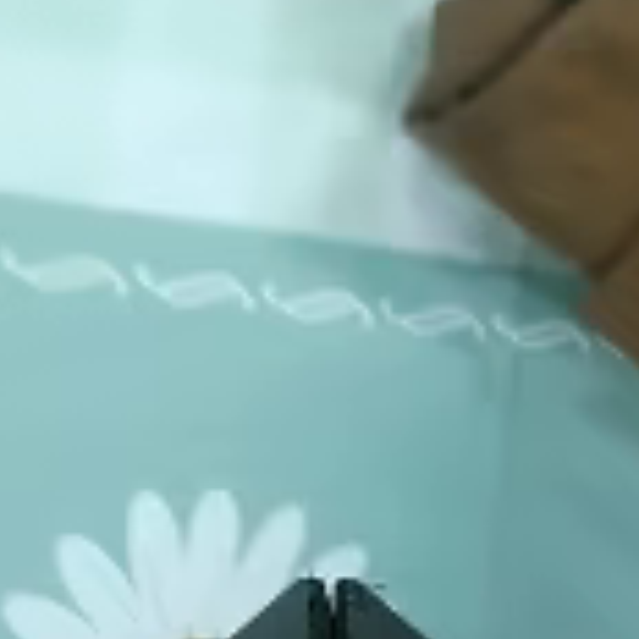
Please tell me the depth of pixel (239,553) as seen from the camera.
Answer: About 34.9 centimeters.
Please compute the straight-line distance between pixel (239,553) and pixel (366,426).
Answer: approx 5.0 centimeters
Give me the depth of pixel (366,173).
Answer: Estimated at 37.1 centimeters.
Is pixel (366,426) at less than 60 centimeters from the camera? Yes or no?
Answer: yes
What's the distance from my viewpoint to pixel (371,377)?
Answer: The depth is 36.6 centimeters.
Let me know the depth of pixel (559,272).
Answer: Looks like 38.8 centimeters.
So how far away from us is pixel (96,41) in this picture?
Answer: Approximately 35.0 centimeters.
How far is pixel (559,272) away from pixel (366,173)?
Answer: Roughly 6.5 centimeters.
